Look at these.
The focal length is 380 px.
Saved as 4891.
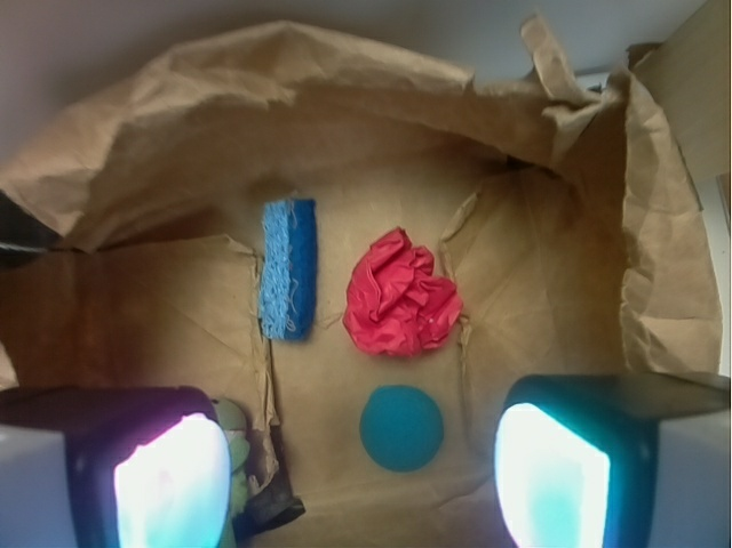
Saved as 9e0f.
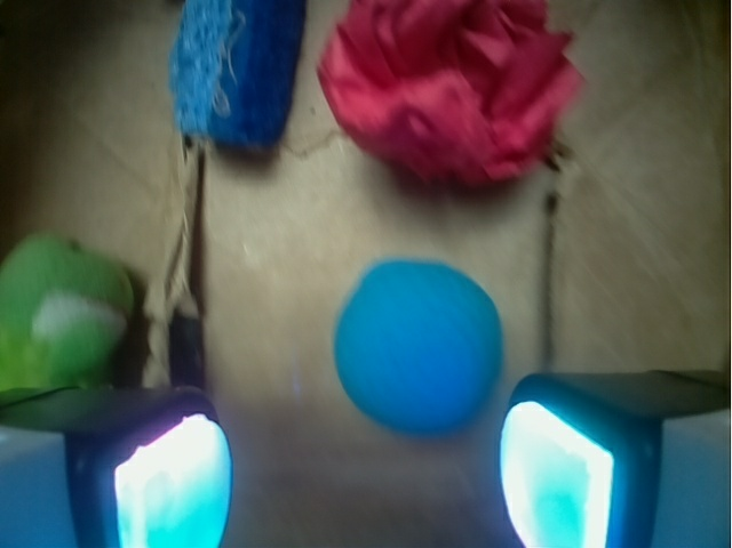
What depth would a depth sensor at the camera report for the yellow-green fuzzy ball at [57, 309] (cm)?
8.2
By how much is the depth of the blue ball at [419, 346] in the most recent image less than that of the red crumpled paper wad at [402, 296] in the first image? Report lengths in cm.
8.6
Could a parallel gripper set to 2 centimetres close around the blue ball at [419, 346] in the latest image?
No.
